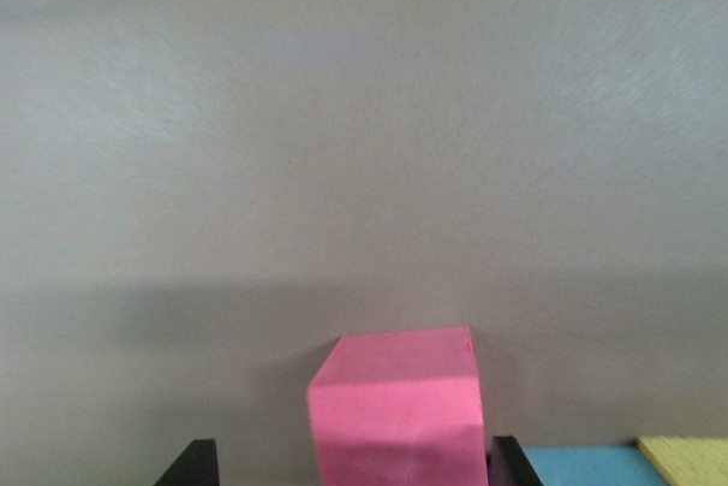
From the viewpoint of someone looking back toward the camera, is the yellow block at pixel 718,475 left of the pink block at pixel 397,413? Yes
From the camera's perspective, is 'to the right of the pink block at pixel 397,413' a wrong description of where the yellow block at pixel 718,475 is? No
